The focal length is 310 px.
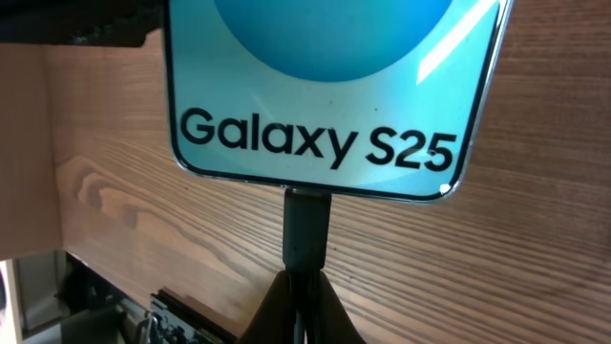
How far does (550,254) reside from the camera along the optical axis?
20.8 cm

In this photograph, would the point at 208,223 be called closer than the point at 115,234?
Yes

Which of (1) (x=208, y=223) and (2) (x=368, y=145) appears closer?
(2) (x=368, y=145)

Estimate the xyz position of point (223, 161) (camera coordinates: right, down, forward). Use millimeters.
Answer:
(-18, -2, 71)

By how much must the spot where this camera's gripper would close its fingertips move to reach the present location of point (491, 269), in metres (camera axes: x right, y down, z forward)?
(0.141, 0.039, 0.135)

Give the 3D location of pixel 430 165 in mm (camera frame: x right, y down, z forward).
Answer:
(27, -1, 65)

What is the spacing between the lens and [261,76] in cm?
6.4

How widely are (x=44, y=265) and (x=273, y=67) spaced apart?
2851 millimetres

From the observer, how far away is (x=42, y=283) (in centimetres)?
216.3

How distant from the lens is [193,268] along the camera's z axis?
1.434 ft

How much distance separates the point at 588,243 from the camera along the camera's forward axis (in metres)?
0.197

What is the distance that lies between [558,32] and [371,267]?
0.721ft

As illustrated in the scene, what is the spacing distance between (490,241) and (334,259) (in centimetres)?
13.7

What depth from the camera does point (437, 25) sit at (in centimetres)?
5.7

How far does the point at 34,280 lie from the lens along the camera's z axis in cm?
212.9

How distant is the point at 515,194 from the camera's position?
0.216m

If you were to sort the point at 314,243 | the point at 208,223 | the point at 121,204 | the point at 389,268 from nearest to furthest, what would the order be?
1. the point at 314,243
2. the point at 389,268
3. the point at 208,223
4. the point at 121,204

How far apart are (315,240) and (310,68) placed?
4.5cm

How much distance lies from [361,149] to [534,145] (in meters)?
0.201

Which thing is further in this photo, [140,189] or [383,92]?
[140,189]

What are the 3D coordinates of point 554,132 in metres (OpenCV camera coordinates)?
(0.164, -0.025, 0.200)

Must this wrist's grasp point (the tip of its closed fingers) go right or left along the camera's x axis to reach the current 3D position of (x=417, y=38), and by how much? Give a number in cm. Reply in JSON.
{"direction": "right", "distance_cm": 2.2}

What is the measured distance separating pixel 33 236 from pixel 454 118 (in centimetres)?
86.9

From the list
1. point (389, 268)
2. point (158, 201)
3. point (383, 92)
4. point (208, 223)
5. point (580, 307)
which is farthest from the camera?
point (158, 201)

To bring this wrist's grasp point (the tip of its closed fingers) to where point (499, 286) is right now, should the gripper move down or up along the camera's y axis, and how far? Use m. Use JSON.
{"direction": "down", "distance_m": 0.050}

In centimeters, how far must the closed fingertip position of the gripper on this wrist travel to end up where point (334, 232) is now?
21.1

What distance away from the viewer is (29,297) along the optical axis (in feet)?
6.942
